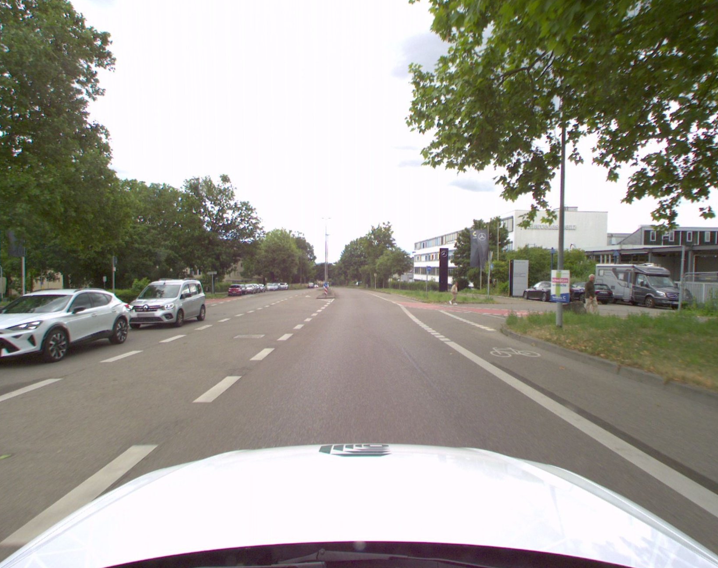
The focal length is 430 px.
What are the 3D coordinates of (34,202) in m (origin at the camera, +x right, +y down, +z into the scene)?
(-12.21, -3.00, 15.63)

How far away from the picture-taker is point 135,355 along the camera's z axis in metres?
9.19

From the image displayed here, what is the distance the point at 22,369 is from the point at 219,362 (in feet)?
12.2

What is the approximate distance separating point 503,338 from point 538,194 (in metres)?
3.75

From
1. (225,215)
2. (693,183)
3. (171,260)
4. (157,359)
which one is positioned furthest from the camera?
(225,215)

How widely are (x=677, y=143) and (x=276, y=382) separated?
6667 mm

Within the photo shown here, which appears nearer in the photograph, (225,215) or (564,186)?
(564,186)

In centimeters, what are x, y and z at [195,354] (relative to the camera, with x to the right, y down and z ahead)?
(-364, 152, 930)

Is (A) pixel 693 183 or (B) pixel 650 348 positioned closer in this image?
(B) pixel 650 348

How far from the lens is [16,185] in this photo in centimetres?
1483

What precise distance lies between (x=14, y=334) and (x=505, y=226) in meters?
57.2

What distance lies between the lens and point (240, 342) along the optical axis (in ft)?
36.0

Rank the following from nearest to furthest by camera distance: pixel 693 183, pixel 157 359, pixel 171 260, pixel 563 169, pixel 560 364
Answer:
pixel 560 364 → pixel 157 359 → pixel 693 183 → pixel 563 169 → pixel 171 260

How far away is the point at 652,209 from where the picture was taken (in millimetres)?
10714

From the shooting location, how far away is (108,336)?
1109cm

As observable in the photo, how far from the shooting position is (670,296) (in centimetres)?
2670

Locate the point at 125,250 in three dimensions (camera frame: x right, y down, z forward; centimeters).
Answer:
(-2514, -356, 4502)

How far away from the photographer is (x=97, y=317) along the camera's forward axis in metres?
10.3

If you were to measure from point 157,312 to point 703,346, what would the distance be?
15.1 m

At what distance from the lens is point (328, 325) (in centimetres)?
1515

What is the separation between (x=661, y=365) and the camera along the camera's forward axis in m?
6.41

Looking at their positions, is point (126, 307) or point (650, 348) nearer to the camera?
point (650, 348)

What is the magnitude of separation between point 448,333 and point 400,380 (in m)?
6.31
